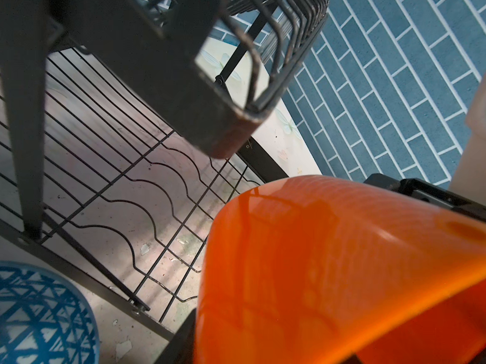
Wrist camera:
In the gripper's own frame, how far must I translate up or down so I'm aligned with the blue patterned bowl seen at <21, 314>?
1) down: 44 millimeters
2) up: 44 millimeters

1

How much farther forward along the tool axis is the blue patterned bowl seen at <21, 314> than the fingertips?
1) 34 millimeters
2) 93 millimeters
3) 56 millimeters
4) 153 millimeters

1

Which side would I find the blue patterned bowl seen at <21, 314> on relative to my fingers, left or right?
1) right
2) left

2

